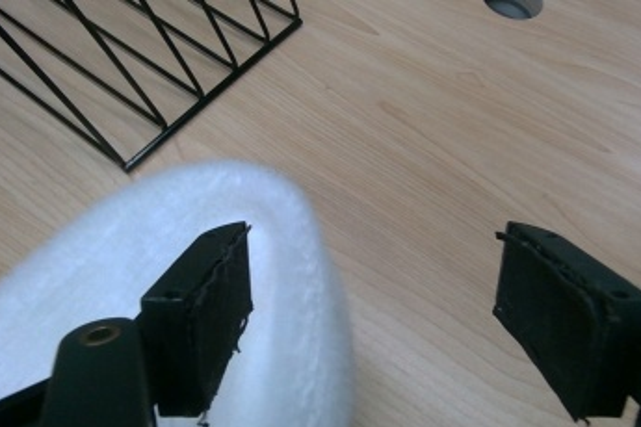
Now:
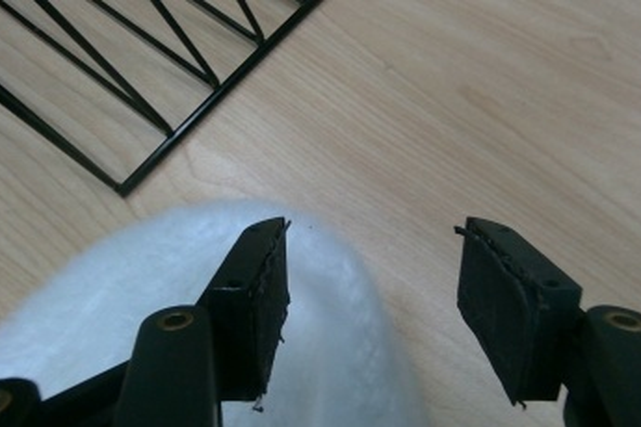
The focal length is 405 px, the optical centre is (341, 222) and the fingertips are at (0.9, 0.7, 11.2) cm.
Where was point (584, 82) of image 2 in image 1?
[465, 101]
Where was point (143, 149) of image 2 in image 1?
[144, 139]
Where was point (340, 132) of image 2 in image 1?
[292, 130]
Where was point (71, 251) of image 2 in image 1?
[83, 210]
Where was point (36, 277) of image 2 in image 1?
[55, 229]
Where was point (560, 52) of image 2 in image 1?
[449, 81]
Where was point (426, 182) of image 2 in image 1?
[354, 164]
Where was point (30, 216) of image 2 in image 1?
[52, 186]
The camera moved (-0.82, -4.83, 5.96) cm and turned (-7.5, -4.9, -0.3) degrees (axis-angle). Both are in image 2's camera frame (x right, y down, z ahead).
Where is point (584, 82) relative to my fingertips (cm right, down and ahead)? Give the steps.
In image 1: (465, 101)
Lens distortion: small
Without the rotation = (465, 101) rotated by (7.5, 4.9, 0.3) degrees = (512, 36)
Parallax in x = 512 - 584 = -72 px
Pixels from centre = 512 - 341 = 171 px
Depth = (focal length * move right - pixels from centre * move ahead) / parallax = (405 * (-0.82) - 171 * 5.96) / (-72) = (-332.1 - 1019.16) / (-72) = -1351.26 / (-72) = 18.8 cm
Right of the camera ~ 11.4 cm
Down from the camera ~ -6.6 cm
From the fingertips = (right, down, depth) - fingertips = (11.4, -6.6, 18.8) - (0.9, 0.7, 11.2) = (10.5, -7.3, 7.6) cm
Between the fingers? no
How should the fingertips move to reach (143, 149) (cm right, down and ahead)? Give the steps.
In image 1: (144, 139)
Lens distortion: small
Without the rotation = (144, 139) rotated by (7.5, 4.9, 0.3) degrees = (180, 85)
Parallax in y = 85 - 149 = -64 px
Pixels from centre = 85 - 222 = -137 px
Depth = (focal length * move down - pixels from centre * move ahead) / parallax = (405 * (-4.83) - (-137) * 5.96) / (-64) = (-1956.15 - (-816.52)) / (-64) = -1139.63 / (-64) = 17.8 cm
Right of the camera = (x - centre x) * depth / focal length = (143 - 341) * 17.8 / 405 = -8.7 cm
Down from the camera = (y - centre y) * depth / focal length = (149 - 222) * 17.8 / 405 = -3.2 cm
From the fingertips = (right, down, depth) - fingertips = (-8.7, -3.2, 17.8) - (0.9, 0.7, 11.2) = (-9.6, -3.9, 6.6) cm
Between the fingers? no
